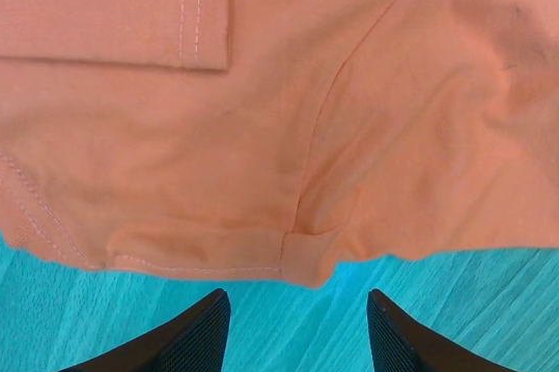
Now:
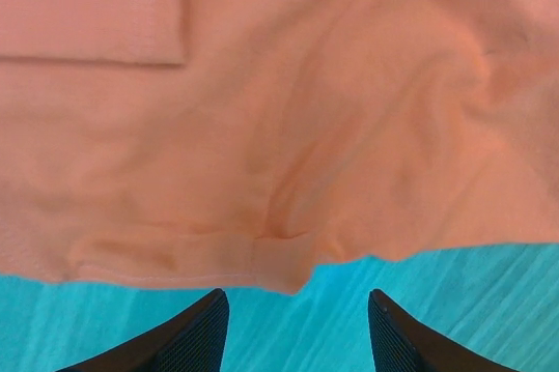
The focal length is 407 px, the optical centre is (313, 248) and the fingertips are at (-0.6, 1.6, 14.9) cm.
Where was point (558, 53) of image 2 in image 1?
out of view
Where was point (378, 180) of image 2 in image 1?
[400, 183]
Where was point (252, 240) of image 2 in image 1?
[280, 236]
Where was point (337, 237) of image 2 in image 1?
[360, 236]
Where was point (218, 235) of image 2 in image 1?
[248, 230]
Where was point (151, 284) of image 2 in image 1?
[181, 275]
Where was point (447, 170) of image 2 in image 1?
[465, 176]
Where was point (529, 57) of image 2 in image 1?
[545, 73]
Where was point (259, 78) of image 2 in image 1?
[294, 84]
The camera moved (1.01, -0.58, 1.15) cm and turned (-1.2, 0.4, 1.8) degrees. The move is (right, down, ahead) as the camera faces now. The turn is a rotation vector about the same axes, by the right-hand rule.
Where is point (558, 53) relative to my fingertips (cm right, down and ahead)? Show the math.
Match in image 1: out of view, so can't triangulate
Depth by eye ≈ 16.6 cm
Right of the camera ≈ 10.2 cm
Down from the camera ≈ -8.1 cm
From the fingertips = (right, down, depth) − fingertips = (10.2, -8.1, 16.6) − (-0.6, 1.6, 14.9) = (10.8, -9.7, 1.7) cm
Between the fingers? no
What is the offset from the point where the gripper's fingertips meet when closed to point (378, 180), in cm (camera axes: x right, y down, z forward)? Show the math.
Match in image 1: (400, 183)
Lens distortion: small
Without the rotation = (400, 183) rotated by (1.2, -0.4, -1.8) degrees = (395, 172)
Shift in x = 395 − 378 = 17 px
Pixels from centre = 395 − 313 = 82 px
Depth = (focal length × move right − pixels from centre × move ahead) / shift = (407 × 1.01 − 82 × 1.15) / 17 = (411.07 − 94.3) / 17 = 316.77 / 17 = 18.6 cm
Right of the camera = (x − centre x) × depth / focal length = (378 − 313) × 18.6 / 407 = 3.0 cm
Down from the camera = (y − centre y) × depth / focal length = (180 − 248) × 18.6 / 407 = -3.1 cm
From the fingertips = (right, down, depth) − fingertips = (3.0, -3.1, 18.6) − (-0.6, 1.6, 14.9) = (3.6, -4.7, 3.7) cm
Between the fingers? no
